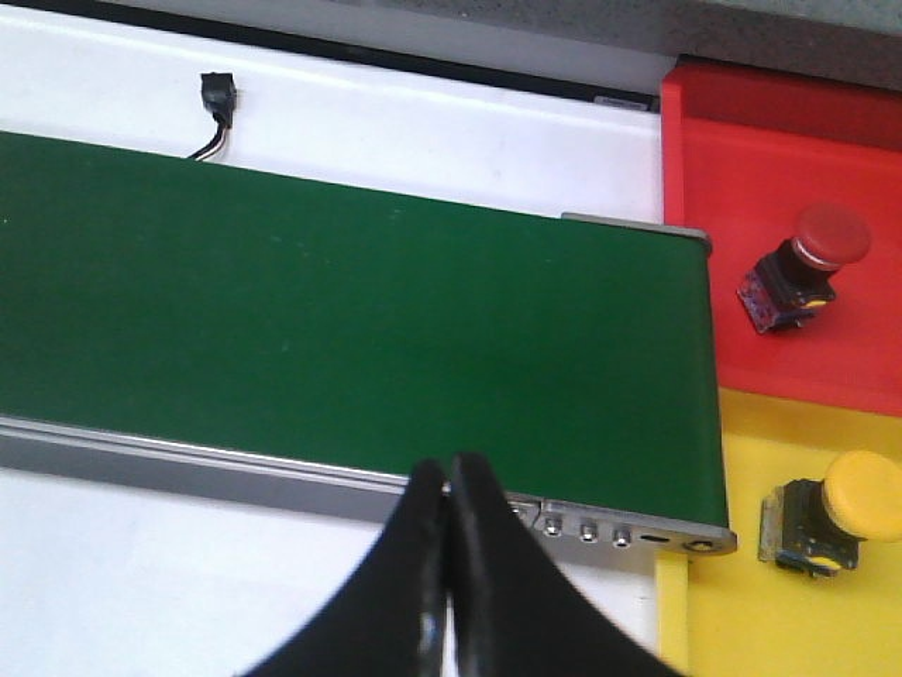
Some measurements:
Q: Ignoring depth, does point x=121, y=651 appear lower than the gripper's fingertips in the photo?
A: Yes.
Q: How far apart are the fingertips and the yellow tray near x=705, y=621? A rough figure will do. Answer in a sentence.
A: The separation between the fingertips and the yellow tray near x=705, y=621 measures 26 centimetres.
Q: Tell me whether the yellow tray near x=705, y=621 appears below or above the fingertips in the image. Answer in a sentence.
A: The yellow tray near x=705, y=621 appears below the fingertips in the image.
